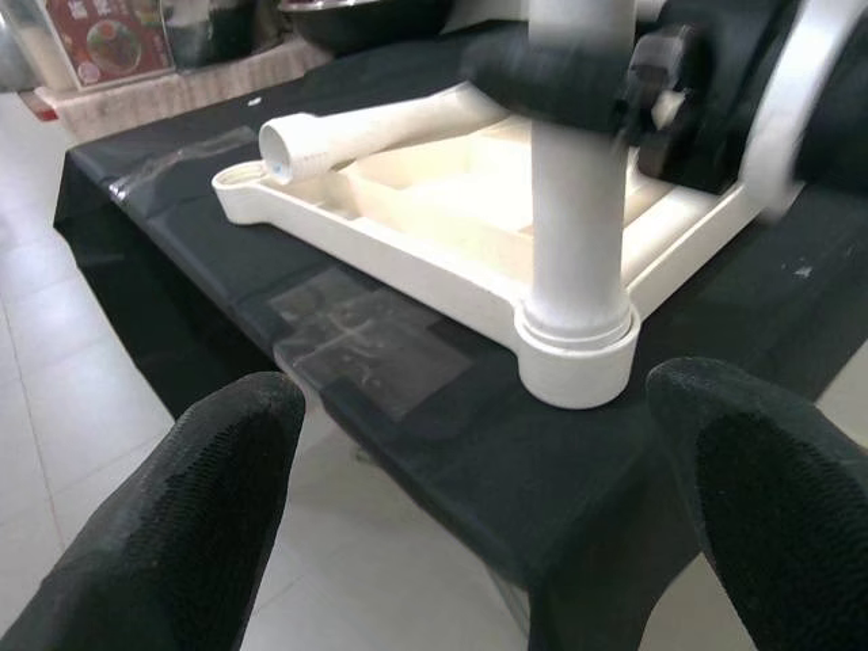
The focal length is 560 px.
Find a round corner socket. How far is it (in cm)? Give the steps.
Position in the image: (567, 379)
Edge pixels: (518, 359), (632, 356)
Apparent size = sqrt((632 - 518)^2 + (359 - 356)^2) = 114 px
Actual size: about 4.7 cm
Distance from the camera = focal length * actual size / apparent size = 560 * 4.7 / 114 = 23.1 cm
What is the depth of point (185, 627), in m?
0.061
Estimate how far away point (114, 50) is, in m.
0.831
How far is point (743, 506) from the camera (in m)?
0.075
